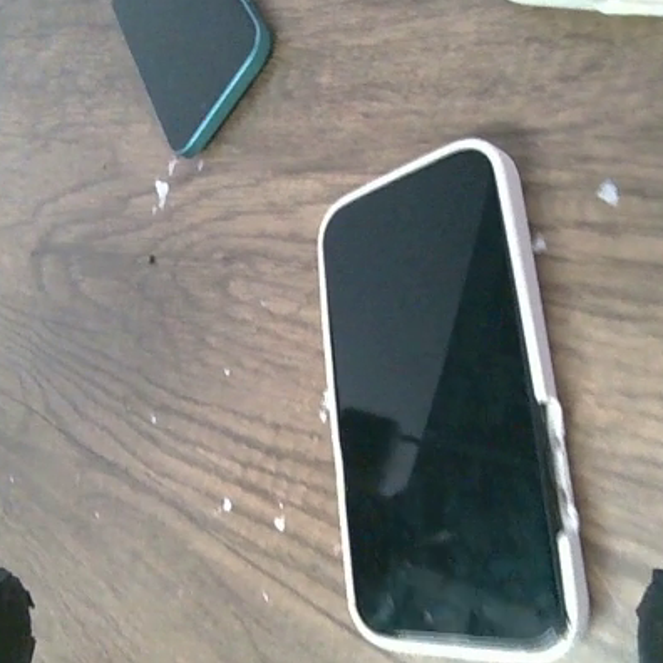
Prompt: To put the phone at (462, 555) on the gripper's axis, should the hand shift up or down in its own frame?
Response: Down.

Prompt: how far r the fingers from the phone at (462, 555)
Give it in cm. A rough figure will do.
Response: 10 centimeters.

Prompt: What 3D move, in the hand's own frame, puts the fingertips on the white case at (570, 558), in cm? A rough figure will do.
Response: Right 6 centimeters, then down 4 centimeters, then forward 6 centimeters.

